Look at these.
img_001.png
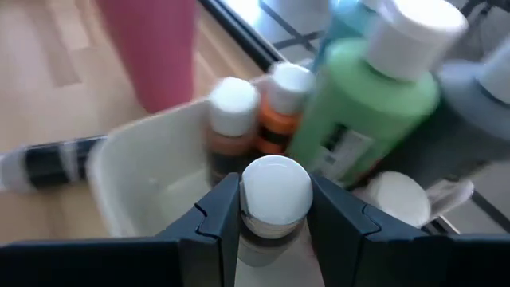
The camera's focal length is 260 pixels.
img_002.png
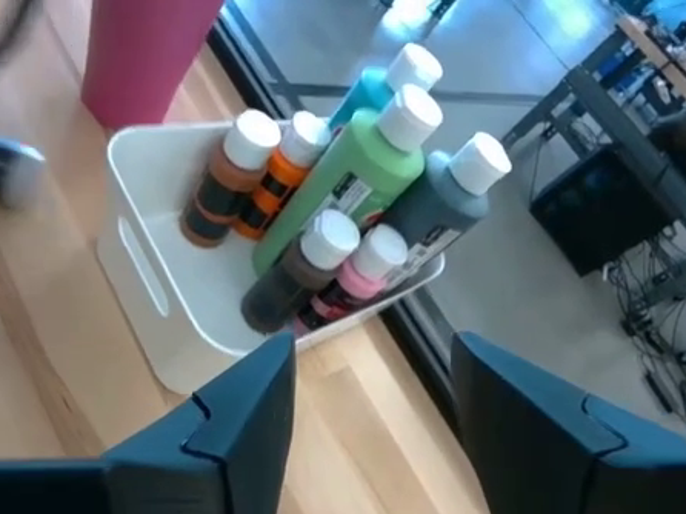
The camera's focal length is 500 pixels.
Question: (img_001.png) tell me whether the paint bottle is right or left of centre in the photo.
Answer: right

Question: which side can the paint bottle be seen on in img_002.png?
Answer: left

